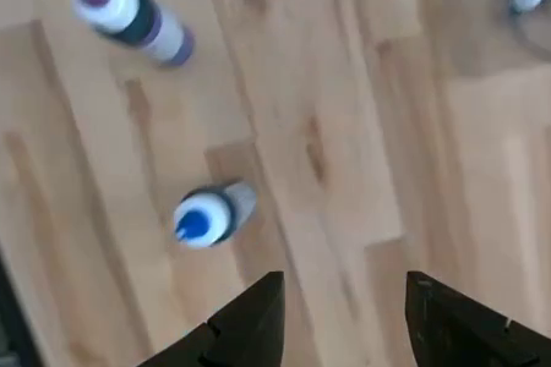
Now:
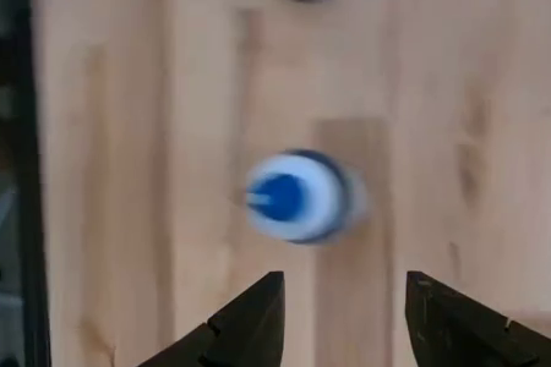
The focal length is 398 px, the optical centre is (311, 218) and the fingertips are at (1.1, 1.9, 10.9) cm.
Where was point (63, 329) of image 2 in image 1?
[55, 352]
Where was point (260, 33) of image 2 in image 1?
[144, 97]
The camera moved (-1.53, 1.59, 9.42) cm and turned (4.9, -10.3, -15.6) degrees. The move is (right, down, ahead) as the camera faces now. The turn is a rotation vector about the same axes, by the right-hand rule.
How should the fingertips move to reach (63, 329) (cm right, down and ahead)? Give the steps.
Match in image 1: (55, 352)
Lens distortion: small
With the camera's turn undone = (55, 352) rotated by (-4.9, 10.3, 15.6) degrees = (113, 315)
Disparity in x = 113 - 63 = 50 px
Pixels from centre = 113 - 311 = -198 px
Depth = (focal length × move right - pixels from centre × move ahead) / disparity = (398 × (-1.53) - (-198) × 9.42) / 50 = (-608.94 - (-1865.16)) / 50 = 1256.22 / 50 = 25.1 cm
Right of the camera ≈ -15.8 cm
Down from the camera ≈ 7.2 cm
From the fingertips = (right, down, depth) - fingertips = (-15.8, 7.2, 25.1) - (1.1, 1.9, 10.9) = (-16.9, 5.3, 14.2) cm
Between the fingers? no
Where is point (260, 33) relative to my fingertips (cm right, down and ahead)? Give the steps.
Match in image 1: (144, 97)
Lens distortion: small
With the camera's turn undone = (144, 97) rotated by (-4.9, 10.3, 15.6) degrees = (256, 110)
Disparity in y = 110 - 33 = 77 px
Pixels from centre = 110 - 218 = -108 px
Depth = (focal length × move down - pixels from centre × move ahead) / disparity = (398 × 1.59 - (-108) × 9.42) / 77 = (632.82 - (-1017.36)) / 77 = 1650.18 / 77 = 21.4 cm
Right of the camera = (x - centre x) × depth / focal length = (260 - 311) × 21.4 / 398 = -2.7 cm
Down from the camera = (y - centre y) × depth / focal length = (33 - 218) × 21.4 / 398 = -9.9 cm
From the fingertips = (right, down, depth) - fingertips = (-2.7, -9.9, 21.4) - (1.1, 1.9, 10.9) = (-3.8, -11.8, 10.5) cm
Between the fingers? no
